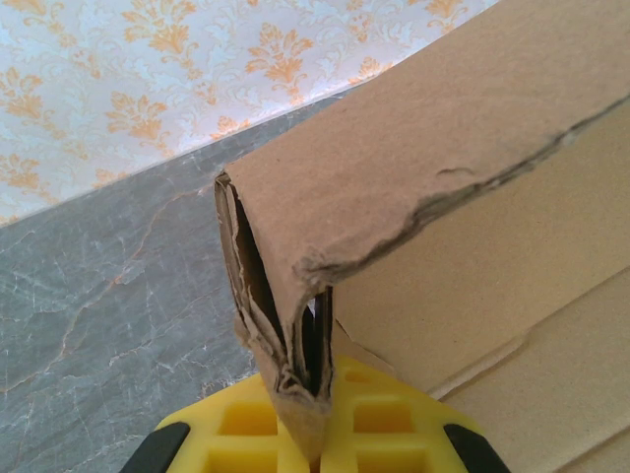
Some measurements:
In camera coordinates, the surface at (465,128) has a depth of 0.065 meters.
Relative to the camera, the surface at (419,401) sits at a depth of 0.070 meters.
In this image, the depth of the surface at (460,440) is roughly 0.058 meters.
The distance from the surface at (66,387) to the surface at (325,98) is 0.305 meters.
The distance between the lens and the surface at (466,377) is 0.189 meters.
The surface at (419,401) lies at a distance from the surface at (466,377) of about 0.138 meters.
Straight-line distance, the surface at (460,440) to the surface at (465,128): 0.050 meters.
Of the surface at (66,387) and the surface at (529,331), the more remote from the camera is the surface at (66,387).
